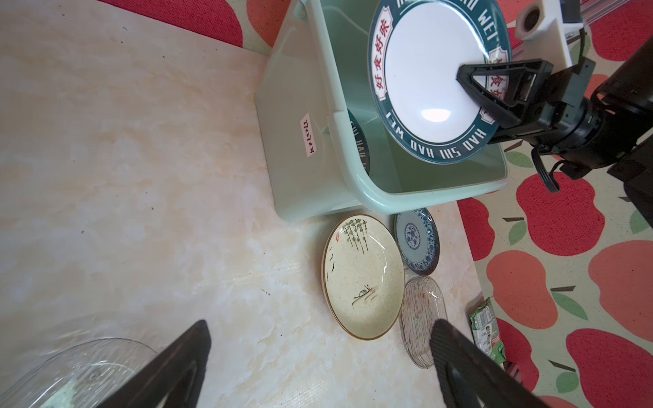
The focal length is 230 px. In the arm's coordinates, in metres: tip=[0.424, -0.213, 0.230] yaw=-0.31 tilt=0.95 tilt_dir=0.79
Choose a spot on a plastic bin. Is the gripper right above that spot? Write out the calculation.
Plastic bin: at (314, 81)
Where the gripper would land: (218, 303)
Error right in the picture ≈ 0.027 m
Error up in the picture ≈ 0.182 m
Picture right, in the arm's axes = (cos(yaw), sin(yaw)) = (cos(-0.31), sin(-0.31)) = (0.952, -0.305)
Picture up, in the arm's axes = (-sin(yaw), cos(yaw)) = (0.305, 0.952)
Move = error right · picture right + error up · picture up = 0.027 · (0.952, -0.305) + 0.182 · (0.305, 0.952) = (0.081, 0.165) m
Target = tip + move = (0.424, -0.213) + (0.081, 0.165) = (0.505, -0.048) m
Distance to move = √(0.081² + 0.165²) = 0.184 m
Lined up (within 0.02 m)? 0.184 ≥ 0.02, so no
